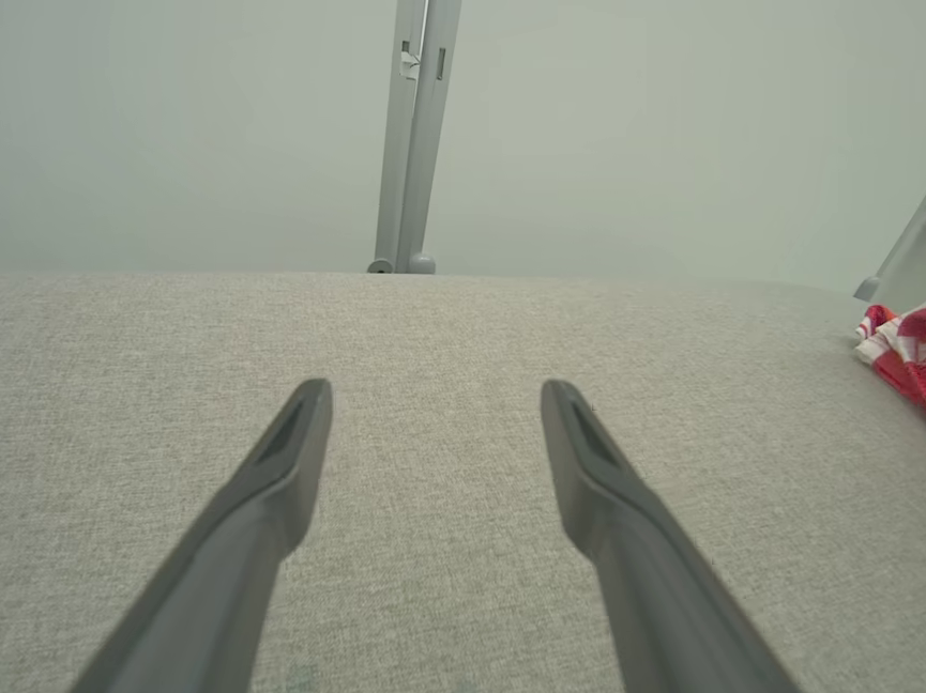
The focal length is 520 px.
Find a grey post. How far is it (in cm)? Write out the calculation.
Location: (411, 128)
Opposite edges: (385, 133), (439, 138)
Span in pixels = √((439 − 385)² + (138 − 133)²) = 54 px
Real span ≈ 6.9 cm
Depth = focal length × real span ÷ span in pixels = 520 × 6.9 ÷ 54 = 66.4 cm
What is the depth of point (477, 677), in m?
0.154
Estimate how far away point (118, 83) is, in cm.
52.5
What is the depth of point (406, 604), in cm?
16.9
